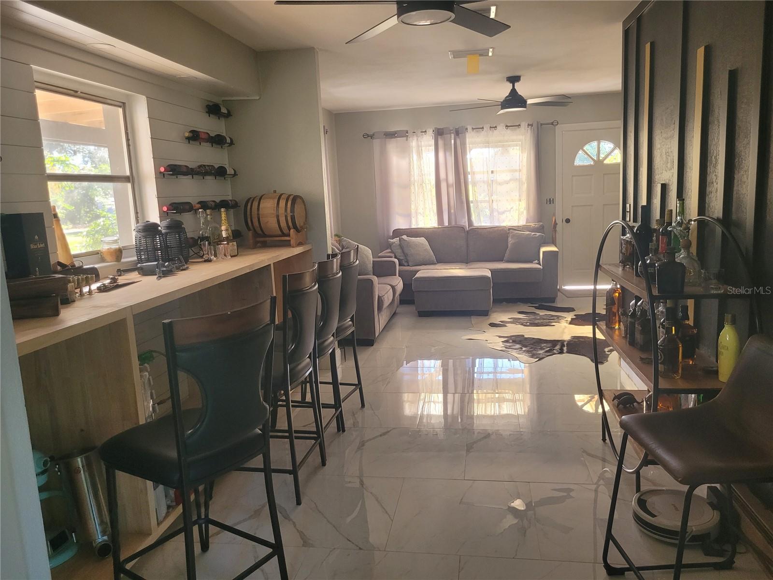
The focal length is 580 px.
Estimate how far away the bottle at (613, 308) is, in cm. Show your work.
Edge pixels: (614, 281), (612, 328)
True span ≈ 25.4 cm
Span in pixels = √((614 − 612)² + (328 − 281)²) = 47 px
Distance from the camera = focal length × true span ÷ span in pixels = 580 × 25.4 ÷ 47 = 313.4 cm
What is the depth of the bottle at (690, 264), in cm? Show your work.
Edge pixels: (680, 240), (697, 285)
True span ≈ 19.9 cm
Span in pixels = √((697 − 680)² + (285 − 240)²) = 48 px
Distance from the camera = focal length × true span ÷ span in pixels = 580 × 19.9 ÷ 48 = 240.5 cm
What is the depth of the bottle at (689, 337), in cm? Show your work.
Edge pixels: (688, 306), (688, 361)
True span ≈ 23.8 cm
Span in pixels = 361 − 306 = 55 px
Distance from the camera = focal length × true span ÷ span in pixels = 580 × 23.8 ÷ 55 = 251.0 cm
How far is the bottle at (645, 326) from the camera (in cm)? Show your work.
Edge pixels: (645, 300), (641, 351)
True span ≈ 23.5 cm
Span in pixels = √((645 − 641)² + (351 − 300)²) = 51 px
Distance from the camera = focal length × true span ÷ span in pixels = 580 × 23.5 ÷ 51 = 267.3 cm
